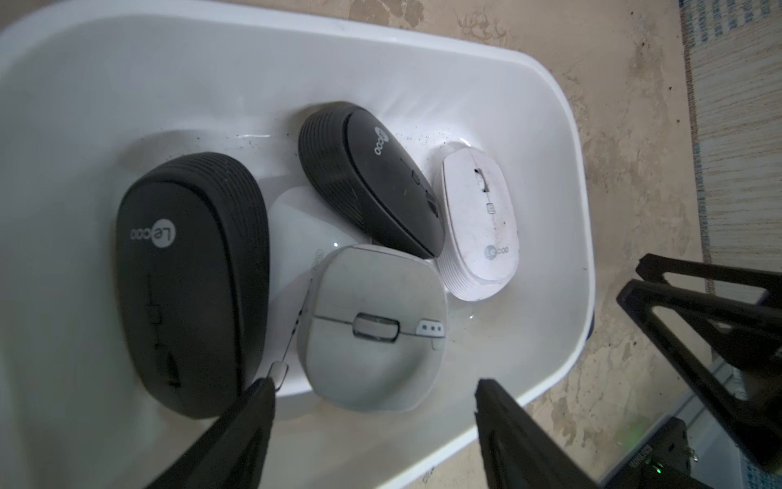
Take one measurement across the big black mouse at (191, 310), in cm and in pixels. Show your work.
Actual size ≈ 9.1 cm
Endpoints: (191, 154), (191, 417)
Apparent size = 417 - 154 = 263 px
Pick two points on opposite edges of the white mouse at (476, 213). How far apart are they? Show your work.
Actual size ≈ 9.7 cm
Endpoints: (475, 149), (479, 300)
Apparent size = sqrt((479 - 475)^2 + (300 - 149)^2) = 151 px
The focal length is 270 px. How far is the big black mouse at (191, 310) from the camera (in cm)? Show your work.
Depth = focal length * actual size / apparent size = 270 * 9.1 / 263 = 9.3 cm
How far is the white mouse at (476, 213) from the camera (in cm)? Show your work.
Depth = focal length * actual size / apparent size = 270 * 9.7 / 151 = 17.3 cm
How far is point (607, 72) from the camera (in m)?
0.29
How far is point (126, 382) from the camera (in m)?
0.12
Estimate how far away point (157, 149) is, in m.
0.12
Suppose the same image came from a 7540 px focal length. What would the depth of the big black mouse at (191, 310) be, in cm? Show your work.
Depth = focal length * actual size / apparent size = 7540 * 9.1 / 263 = 260.9 cm
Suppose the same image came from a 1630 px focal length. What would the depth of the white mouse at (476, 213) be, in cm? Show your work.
Depth = focal length * actual size / apparent size = 1630 * 9.7 / 151 = 104.7 cm
